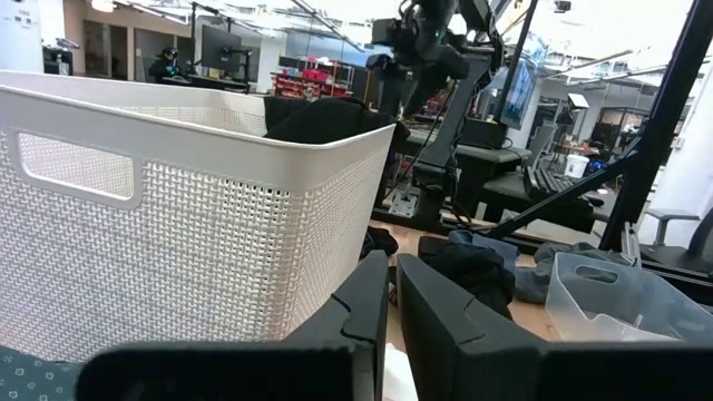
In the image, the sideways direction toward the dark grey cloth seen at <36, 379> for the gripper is left.
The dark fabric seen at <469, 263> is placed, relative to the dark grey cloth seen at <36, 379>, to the right in this shot.
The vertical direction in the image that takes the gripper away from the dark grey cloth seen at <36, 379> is up.
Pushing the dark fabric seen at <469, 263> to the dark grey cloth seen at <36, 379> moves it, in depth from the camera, closer
